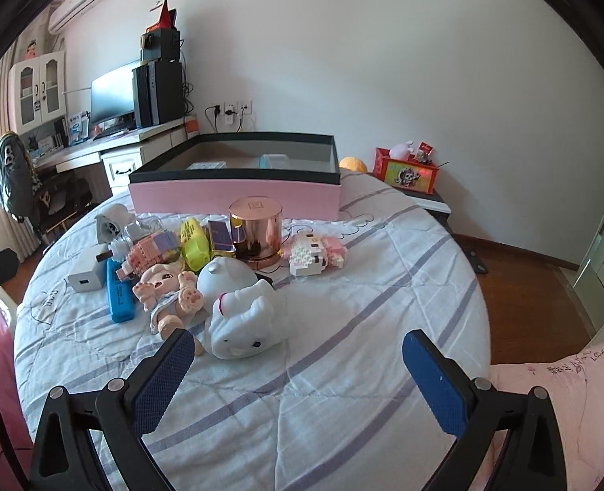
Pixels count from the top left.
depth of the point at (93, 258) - 18 cm
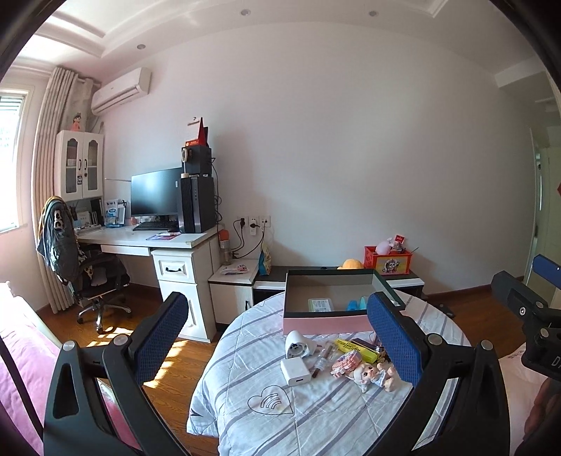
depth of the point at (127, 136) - 160 cm
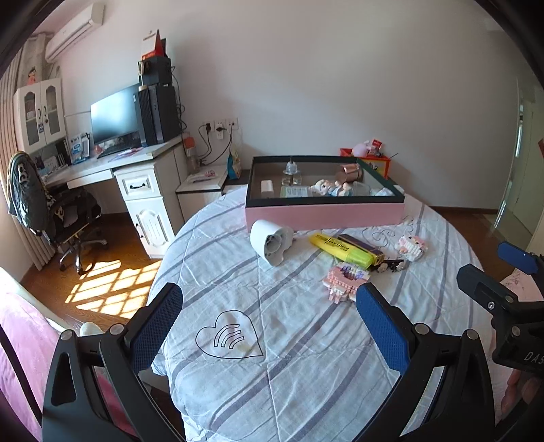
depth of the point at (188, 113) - 125 cm
